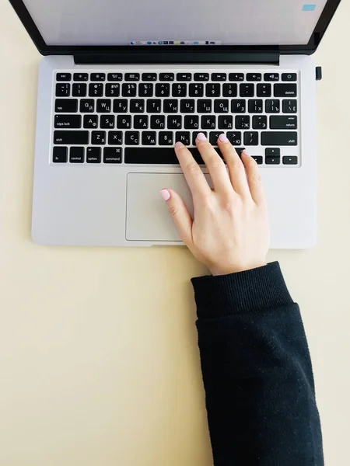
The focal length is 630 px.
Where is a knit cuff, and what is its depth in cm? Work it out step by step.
Pixel: (241, 292)
Edge pixels: (195, 299), (285, 286)
Size in pixels = sqrt((285 - 195)^2 + (299 - 286)^2) = 91 px
Real size: about 9.8 cm
Depth = focal length * real size / size in pixels = 630 * 9.8 / 91 = 67.8 cm
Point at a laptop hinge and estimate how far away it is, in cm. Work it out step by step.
Pixel: (178, 58)
Edge pixels: (74, 58), (279, 55)
Size in pixels = sqrt((279 - 74)^2 + (58 - 55)^2) = 205 px
Real size: about 23.5 cm
Depth = focal length * real size / size in pixels = 630 * 23.5 / 205 = 72.2 cm
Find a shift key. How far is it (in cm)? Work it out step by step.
Pixel: (71, 137)
Edge pixels: (54, 137), (88, 137)
Size in pixels = 88 - 54 = 34 px
Real size: about 3.9 cm
Depth = focal length * real size / size in pixels = 630 * 3.9 / 34 = 72.3 cm
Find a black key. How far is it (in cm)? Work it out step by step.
Pixel: (279, 138)
Edge pixels: (261, 138), (297, 138)
Size in pixels = 297 - 261 = 36 px
Real size: about 4.0 cm
Depth = focal length * real size / size in pixels = 630 * 4.0 / 36 = 70.0 cm
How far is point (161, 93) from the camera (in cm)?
71.7
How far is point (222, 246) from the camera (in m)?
0.69
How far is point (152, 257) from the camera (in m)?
0.72
